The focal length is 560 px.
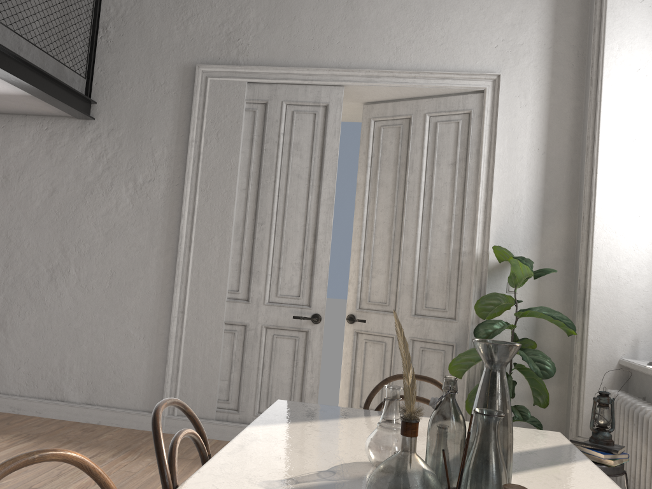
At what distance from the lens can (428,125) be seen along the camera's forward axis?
4.50 m

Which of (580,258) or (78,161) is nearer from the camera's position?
(580,258)

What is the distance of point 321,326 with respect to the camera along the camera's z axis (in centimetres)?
433

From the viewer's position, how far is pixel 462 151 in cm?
434

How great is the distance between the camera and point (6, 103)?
4.45 metres

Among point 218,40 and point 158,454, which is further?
point 218,40

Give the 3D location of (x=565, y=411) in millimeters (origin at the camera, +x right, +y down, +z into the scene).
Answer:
(1709, 1152, 4026)

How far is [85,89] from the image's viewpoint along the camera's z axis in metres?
4.71

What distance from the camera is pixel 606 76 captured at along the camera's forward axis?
12.4 feet

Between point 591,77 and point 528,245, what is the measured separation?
1.23m

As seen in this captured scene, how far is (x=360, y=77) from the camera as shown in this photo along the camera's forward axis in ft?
14.4

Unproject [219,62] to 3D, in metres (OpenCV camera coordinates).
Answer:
(-0.86, -1.52, 4.57)

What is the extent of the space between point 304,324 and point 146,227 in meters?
1.50

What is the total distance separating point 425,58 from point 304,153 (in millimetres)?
1179

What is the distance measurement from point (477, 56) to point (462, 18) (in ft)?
1.06

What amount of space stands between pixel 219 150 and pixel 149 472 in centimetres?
241

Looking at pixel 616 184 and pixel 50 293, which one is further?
pixel 50 293

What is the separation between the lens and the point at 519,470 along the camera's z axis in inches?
64.0

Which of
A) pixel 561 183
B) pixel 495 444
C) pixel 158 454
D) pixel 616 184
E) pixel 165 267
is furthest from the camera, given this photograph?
pixel 165 267

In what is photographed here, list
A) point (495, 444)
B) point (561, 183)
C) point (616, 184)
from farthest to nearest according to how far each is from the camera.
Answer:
point (561, 183) → point (616, 184) → point (495, 444)

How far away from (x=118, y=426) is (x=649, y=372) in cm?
375

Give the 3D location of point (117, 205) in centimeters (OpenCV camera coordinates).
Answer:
(-170, -35, 460)

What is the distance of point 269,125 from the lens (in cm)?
449
